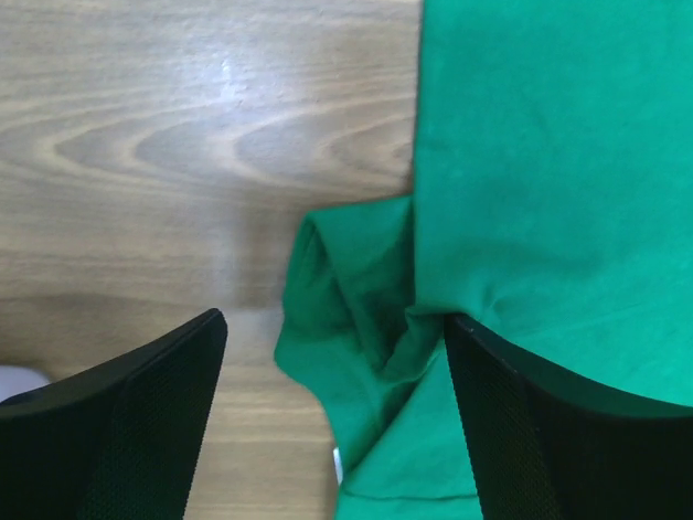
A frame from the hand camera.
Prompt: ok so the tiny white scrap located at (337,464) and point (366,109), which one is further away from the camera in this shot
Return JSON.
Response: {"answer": "tiny white scrap located at (337,464)"}

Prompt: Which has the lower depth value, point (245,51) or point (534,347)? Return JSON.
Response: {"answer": "point (245,51)"}

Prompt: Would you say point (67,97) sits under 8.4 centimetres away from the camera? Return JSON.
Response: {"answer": false}

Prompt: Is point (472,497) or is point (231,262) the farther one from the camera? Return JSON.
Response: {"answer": "point (472,497)"}

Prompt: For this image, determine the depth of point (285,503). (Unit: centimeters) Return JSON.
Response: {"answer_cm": 21.5}

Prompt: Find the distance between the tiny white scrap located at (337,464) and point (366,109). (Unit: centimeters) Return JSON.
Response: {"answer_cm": 15.8}

